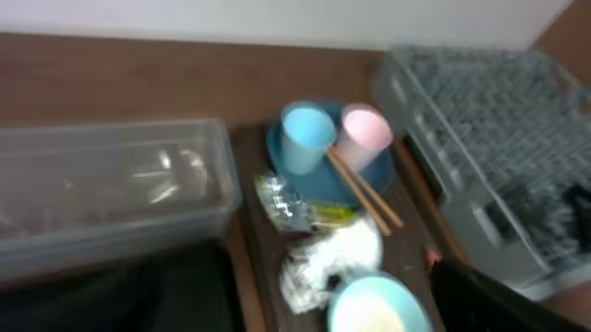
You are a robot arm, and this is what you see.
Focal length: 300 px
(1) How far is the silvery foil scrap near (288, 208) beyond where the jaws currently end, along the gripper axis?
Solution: The approach depth from the fingertips to the silvery foil scrap near (288, 208) is about 28.0cm.
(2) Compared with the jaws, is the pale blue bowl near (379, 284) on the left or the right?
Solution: To reach the pale blue bowl near (379, 284), the hand has to go right.
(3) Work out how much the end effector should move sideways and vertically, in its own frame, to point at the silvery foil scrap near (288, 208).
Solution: The alignment correction needed for the silvery foil scrap near (288, 208) in the end effector's frame is 1.3cm to the left and 16.6cm down.
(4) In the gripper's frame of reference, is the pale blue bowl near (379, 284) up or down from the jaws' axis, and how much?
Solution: The up/down offset of the pale blue bowl near (379, 284) from the tool axis, in the end effector's frame, is 22.6cm down.
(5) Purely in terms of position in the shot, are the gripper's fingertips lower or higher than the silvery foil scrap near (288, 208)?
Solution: The gripper's fingertips are lower in the shot.
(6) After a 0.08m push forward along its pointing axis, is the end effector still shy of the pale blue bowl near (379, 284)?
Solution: yes
